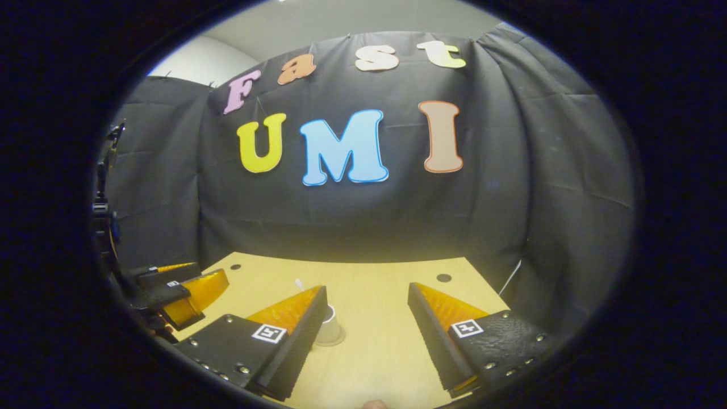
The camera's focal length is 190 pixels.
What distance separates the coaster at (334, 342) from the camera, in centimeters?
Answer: 28.7
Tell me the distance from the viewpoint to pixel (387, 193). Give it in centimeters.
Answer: 64.9
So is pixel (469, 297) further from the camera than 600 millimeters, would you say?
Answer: No.
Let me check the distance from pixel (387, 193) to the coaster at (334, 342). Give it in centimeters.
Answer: 54.9
